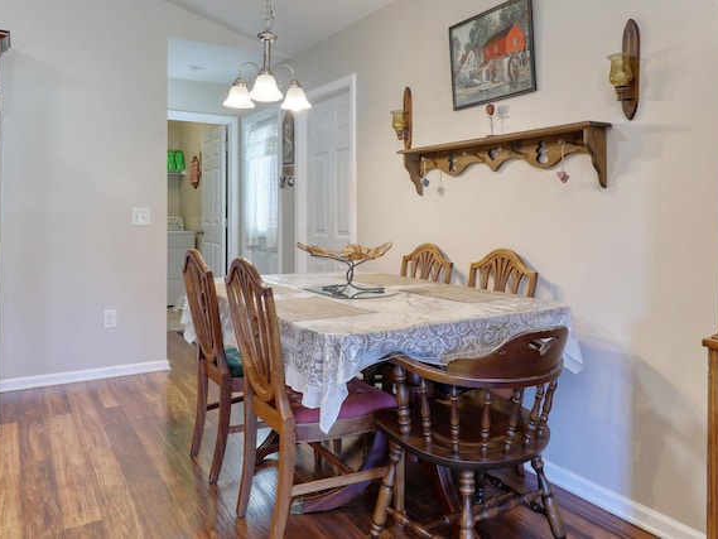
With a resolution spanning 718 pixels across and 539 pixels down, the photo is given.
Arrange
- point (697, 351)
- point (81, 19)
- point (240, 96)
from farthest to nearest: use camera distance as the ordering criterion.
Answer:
point (81, 19), point (240, 96), point (697, 351)

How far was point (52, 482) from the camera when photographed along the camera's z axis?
2.38 m

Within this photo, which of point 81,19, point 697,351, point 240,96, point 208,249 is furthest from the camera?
point 208,249

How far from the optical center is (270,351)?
71.5 inches

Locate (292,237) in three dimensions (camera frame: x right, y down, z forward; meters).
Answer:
(-0.57, -0.27, 4.88)

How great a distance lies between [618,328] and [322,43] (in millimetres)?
3103

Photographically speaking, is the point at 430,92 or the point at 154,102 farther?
the point at 154,102

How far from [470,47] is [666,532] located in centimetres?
228

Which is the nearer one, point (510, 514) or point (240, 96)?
point (510, 514)

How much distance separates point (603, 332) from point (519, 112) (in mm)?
1059

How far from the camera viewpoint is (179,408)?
10.9 ft

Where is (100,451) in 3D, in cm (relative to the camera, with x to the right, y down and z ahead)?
(-121, 85, 271)

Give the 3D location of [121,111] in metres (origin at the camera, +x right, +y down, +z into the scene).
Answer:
(-1.61, -1.07, 3.92)

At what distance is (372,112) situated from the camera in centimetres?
373

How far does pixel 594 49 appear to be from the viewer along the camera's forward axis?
225 cm

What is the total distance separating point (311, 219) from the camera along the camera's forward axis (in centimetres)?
464

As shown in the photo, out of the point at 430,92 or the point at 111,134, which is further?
the point at 111,134

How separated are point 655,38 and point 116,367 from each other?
3.67 metres

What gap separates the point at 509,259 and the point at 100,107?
2.89m

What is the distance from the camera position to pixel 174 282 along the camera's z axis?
709cm

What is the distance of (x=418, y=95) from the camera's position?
3292mm

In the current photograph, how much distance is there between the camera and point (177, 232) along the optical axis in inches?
278

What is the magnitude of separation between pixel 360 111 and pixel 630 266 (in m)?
2.25
